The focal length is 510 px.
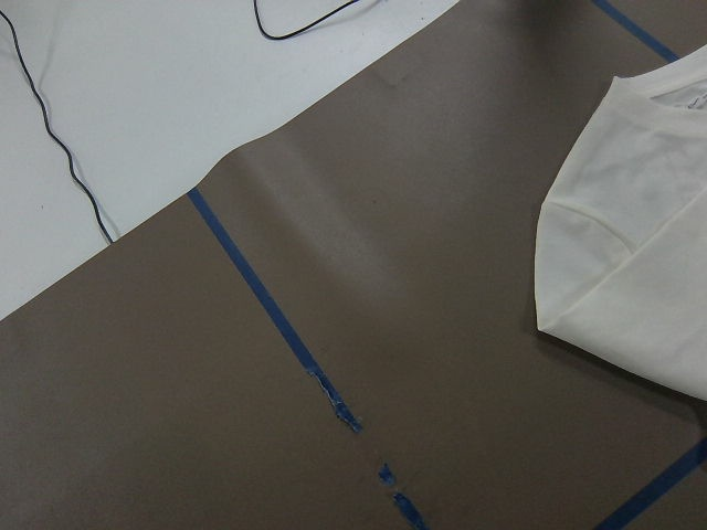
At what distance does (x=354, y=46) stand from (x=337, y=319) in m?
0.38

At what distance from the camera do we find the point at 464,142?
0.44 m

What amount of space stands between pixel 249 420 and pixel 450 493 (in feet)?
0.50

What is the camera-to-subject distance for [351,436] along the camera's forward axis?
37.1 centimetres

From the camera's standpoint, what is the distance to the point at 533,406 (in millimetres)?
360

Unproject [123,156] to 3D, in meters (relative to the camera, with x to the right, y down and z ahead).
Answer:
(-0.275, -0.133, 0.612)

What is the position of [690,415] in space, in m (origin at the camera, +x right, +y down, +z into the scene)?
(0.227, 0.099, 0.344)

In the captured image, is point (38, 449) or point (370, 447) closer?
point (370, 447)

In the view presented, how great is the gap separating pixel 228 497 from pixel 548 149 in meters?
0.37

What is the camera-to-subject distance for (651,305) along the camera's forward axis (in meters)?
0.37

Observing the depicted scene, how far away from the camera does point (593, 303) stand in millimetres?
373

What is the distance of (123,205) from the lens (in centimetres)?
58.8

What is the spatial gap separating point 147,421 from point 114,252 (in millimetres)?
151

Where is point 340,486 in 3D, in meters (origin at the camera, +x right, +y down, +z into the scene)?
(-0.009, 0.154, 0.362)

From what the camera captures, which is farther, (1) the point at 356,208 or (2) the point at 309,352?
(1) the point at 356,208

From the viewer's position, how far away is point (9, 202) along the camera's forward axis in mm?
615

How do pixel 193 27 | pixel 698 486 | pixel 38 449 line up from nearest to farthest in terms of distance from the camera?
pixel 698 486
pixel 38 449
pixel 193 27

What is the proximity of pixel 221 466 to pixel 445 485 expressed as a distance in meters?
0.16

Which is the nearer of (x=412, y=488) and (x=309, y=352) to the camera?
(x=412, y=488)

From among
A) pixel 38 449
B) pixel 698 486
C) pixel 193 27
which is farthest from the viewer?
pixel 193 27

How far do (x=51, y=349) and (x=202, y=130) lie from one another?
0.30 m

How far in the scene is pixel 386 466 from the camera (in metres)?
0.36

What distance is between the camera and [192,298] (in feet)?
1.40
